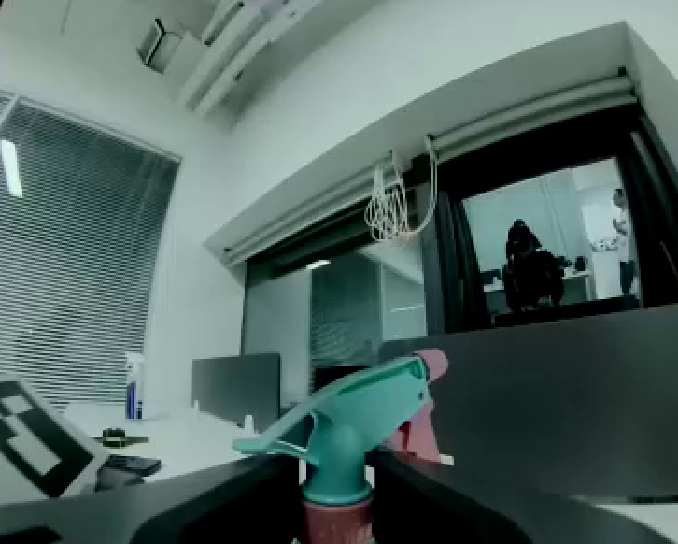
Q1. Need to know if point (275,412) is further from the camera than point (579,423).
A) Yes
B) No
A1. A

Q2. Checking: how far is point (275,412) from point (579,423)?
A) 148 cm
B) 69 cm
A2. B

Q3. What depth does the camera see point (579,227) at?
A) 47 cm
B) 85 cm
A3. B

Q4. Determine whether point (111,268) is located at a distance greater than 300 cm from the camera.
A) No
B) Yes
A4. A

Q5. Is the gap between the camera and point (137,322) smaller than 100 cm?
A) Yes
B) No
A5. B

Q6. Distance of point (342,352) from the lens?
A) 140 cm
B) 89 cm
A6. A

